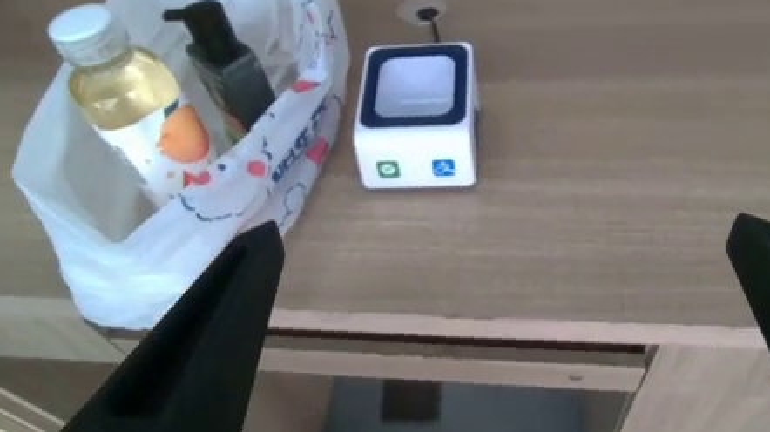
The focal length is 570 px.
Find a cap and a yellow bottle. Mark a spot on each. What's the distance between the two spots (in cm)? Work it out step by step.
Cap: at (89, 39), depth: about 33.0 cm
Yellow bottle: at (124, 91), depth: about 35.5 cm
Offset in the image plane: about 2.4 cm
Depth offset = 35.5 - 33.0 = 2.5 cm
Total distance = sqrt(offset in the image plane^2 + depth offset^2) = sqrt(2.4^2 + 2.5^2) = 3.5 cm
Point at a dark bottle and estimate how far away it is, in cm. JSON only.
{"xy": [229, 68], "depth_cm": 44.0}
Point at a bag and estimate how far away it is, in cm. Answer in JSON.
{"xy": [136, 251], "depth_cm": 34.4}
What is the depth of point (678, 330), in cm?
39.3
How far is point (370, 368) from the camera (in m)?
0.532
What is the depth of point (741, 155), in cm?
47.6
